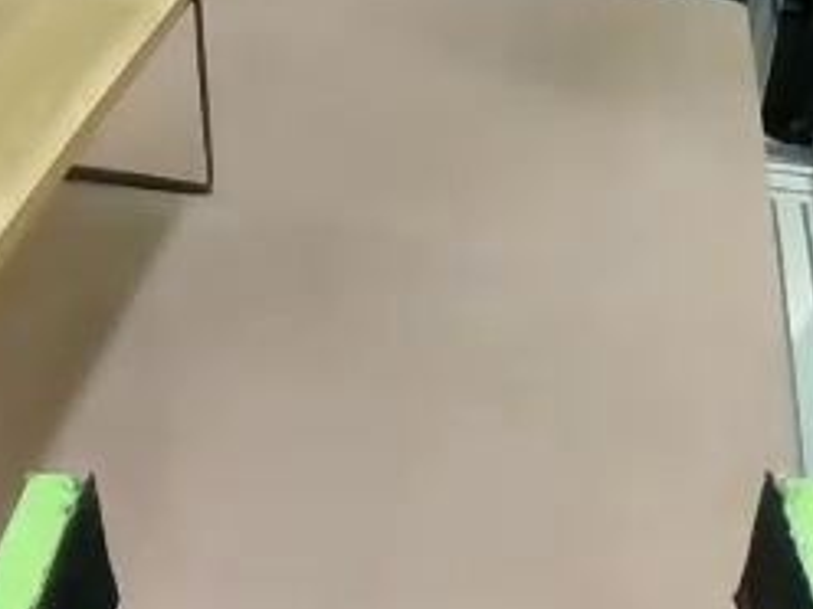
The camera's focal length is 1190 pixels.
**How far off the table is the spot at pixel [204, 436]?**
Relative to the table, the height of the spot at pixel [204, 436] is 0.0 centimeters.

